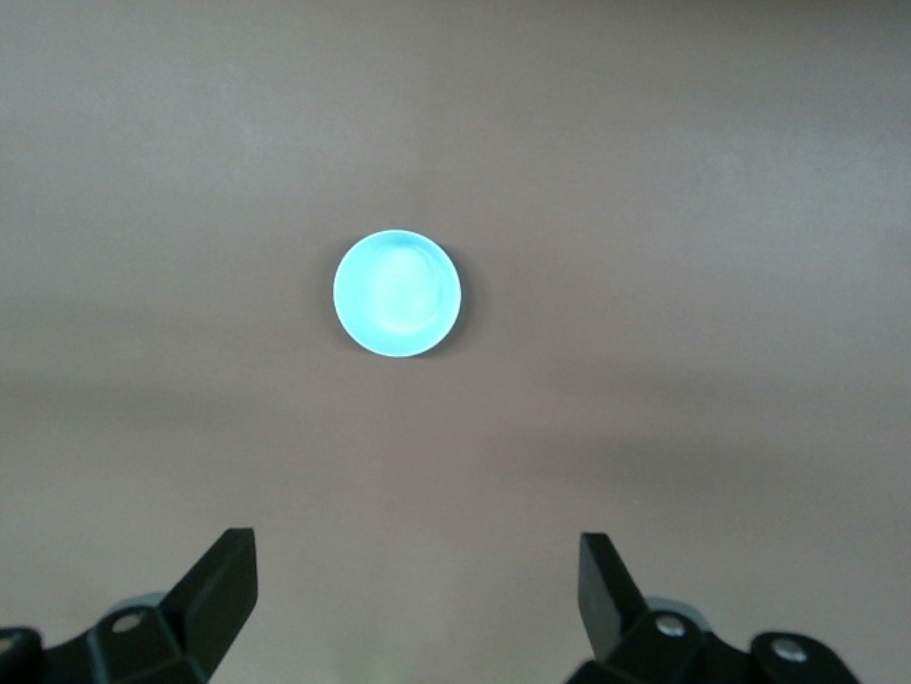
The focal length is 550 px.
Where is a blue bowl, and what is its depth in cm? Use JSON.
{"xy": [396, 292], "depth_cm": 55.6}
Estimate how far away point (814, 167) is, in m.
0.53
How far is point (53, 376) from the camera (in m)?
0.58
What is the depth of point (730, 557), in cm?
61.3
